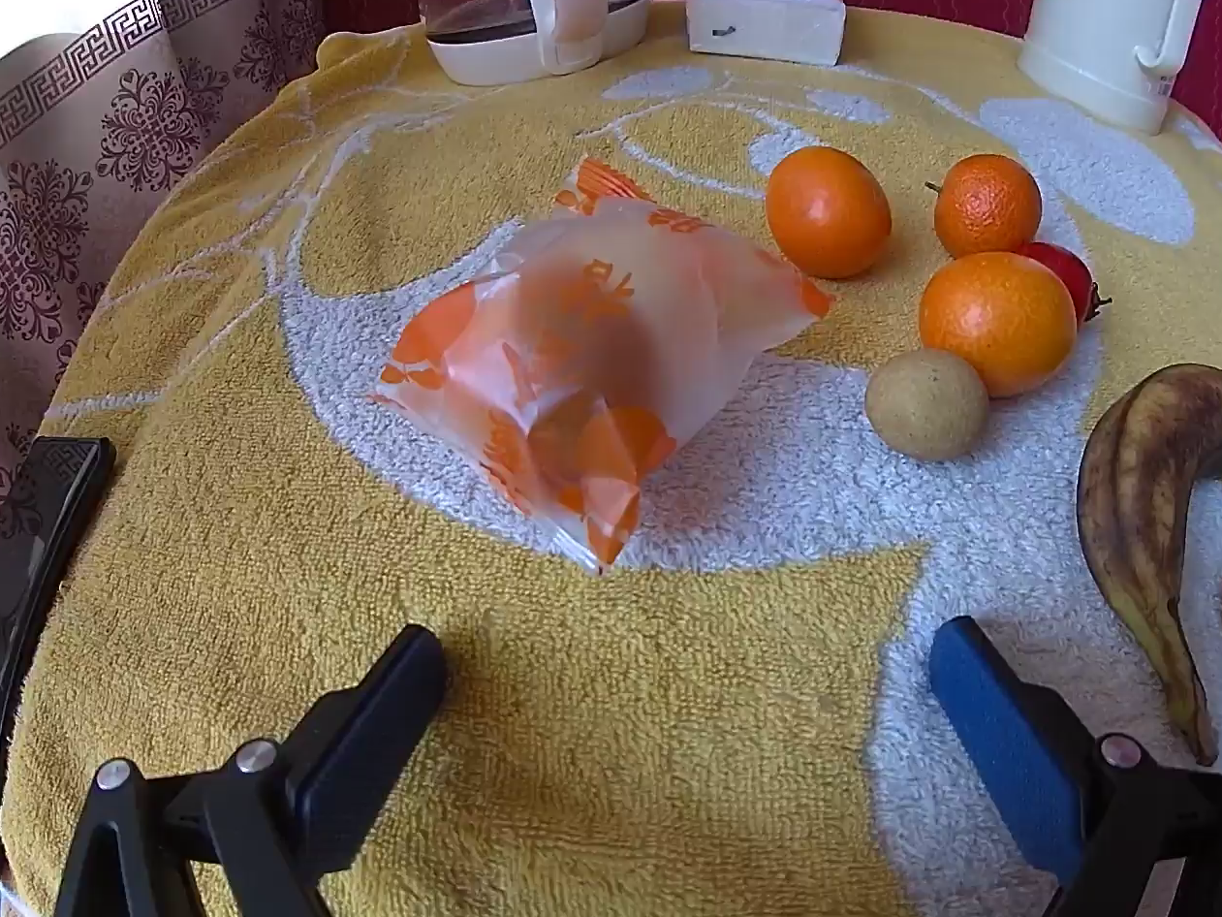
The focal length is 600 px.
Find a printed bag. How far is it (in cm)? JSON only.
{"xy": [576, 359], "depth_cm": 10.0}
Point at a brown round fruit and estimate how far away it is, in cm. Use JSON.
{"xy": [927, 403], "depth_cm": 11.9}
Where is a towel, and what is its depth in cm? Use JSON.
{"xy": [303, 642], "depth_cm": 10.7}
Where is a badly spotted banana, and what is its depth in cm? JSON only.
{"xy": [1167, 495], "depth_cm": 9.9}
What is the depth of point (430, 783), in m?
0.09
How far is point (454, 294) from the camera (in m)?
0.11
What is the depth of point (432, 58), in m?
0.32
